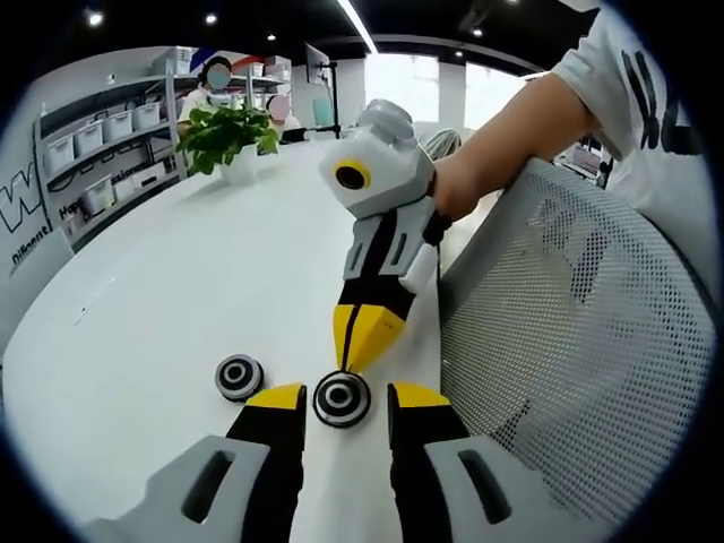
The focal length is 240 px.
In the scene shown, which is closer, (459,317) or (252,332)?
(252,332)

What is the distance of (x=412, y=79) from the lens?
3578mm

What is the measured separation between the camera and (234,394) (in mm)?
153

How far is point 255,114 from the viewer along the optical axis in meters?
0.599

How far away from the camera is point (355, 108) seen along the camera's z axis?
4168 mm

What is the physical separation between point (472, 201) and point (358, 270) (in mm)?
132

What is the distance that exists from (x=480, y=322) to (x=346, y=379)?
146 mm

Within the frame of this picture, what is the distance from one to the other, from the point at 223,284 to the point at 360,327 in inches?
8.92

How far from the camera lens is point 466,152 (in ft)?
0.664

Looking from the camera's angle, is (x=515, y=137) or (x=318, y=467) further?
(x=515, y=137)

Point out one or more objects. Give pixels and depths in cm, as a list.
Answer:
- metal wheel (342, 401): 15.5 cm

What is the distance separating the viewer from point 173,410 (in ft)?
0.475

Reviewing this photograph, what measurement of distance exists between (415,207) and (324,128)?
76.01 inches

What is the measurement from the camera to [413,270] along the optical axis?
147mm

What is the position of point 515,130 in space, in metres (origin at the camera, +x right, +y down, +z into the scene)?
(0.159, -0.146, 0.170)

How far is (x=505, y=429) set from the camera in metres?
0.132

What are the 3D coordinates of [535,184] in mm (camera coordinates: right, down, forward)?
(174, -89, 174)
